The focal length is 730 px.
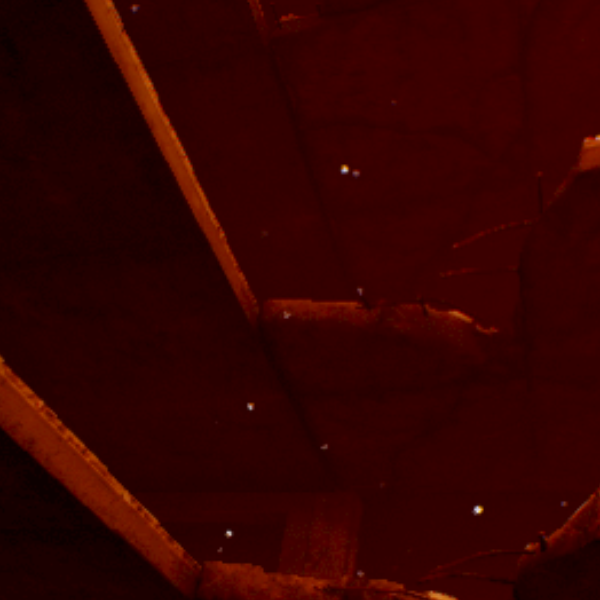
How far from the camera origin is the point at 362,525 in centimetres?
1077

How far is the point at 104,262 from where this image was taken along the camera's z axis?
7.34 meters

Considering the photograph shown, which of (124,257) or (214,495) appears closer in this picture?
(124,257)

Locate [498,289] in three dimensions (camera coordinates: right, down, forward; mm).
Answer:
(2792, -13, 11273)

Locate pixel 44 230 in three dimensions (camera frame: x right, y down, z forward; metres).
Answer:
(-2.47, -0.62, 7.13)

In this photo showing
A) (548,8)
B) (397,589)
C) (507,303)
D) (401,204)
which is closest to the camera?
(397,589)

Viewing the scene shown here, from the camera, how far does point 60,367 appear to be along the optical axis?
8.79m

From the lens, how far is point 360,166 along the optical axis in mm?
9930

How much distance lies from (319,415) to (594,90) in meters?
4.53

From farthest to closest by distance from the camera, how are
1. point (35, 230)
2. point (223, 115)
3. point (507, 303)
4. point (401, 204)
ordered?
point (507, 303) → point (401, 204) → point (223, 115) → point (35, 230)

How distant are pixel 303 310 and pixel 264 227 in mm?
3376

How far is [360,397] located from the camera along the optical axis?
8405 millimetres

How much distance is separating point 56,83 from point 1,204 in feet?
5.02

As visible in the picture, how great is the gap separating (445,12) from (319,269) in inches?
152

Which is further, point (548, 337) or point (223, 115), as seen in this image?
point (223, 115)

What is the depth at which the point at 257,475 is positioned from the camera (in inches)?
397

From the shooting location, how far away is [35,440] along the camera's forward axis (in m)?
4.23

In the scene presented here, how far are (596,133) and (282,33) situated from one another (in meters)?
3.73

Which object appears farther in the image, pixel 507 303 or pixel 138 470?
pixel 507 303

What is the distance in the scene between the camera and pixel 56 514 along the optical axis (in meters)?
4.80

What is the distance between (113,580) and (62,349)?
11.6 ft

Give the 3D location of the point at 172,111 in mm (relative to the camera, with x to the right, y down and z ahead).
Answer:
(-1631, -2202, 9705)

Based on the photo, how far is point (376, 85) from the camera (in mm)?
9126
